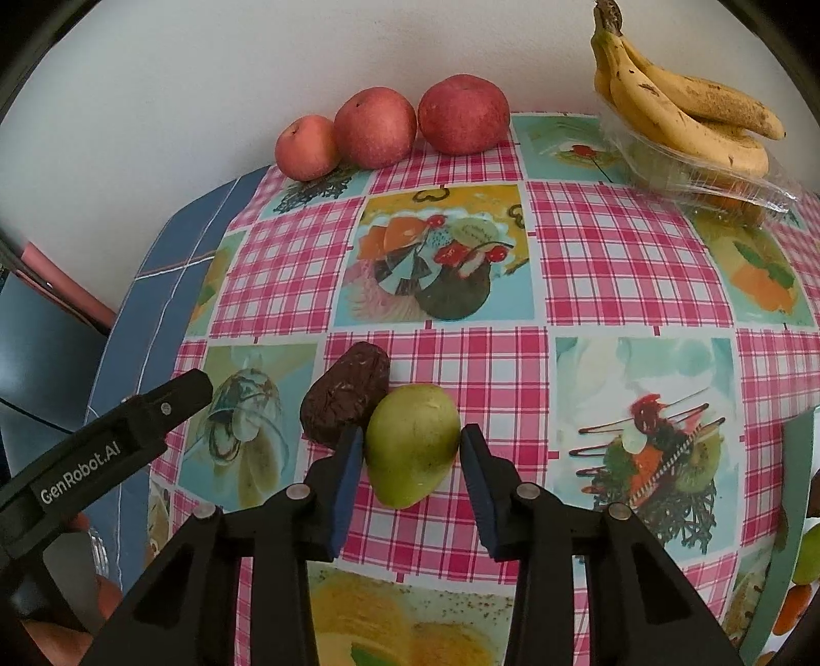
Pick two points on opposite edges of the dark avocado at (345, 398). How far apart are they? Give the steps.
Actual span ≈ 5.5 cm
Opposite edges: (307, 438), (388, 356)
Span in pixels = √((388 − 307)² + (438 − 356)²) = 115 px
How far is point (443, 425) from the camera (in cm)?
11.2
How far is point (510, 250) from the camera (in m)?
0.170
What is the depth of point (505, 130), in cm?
20.4
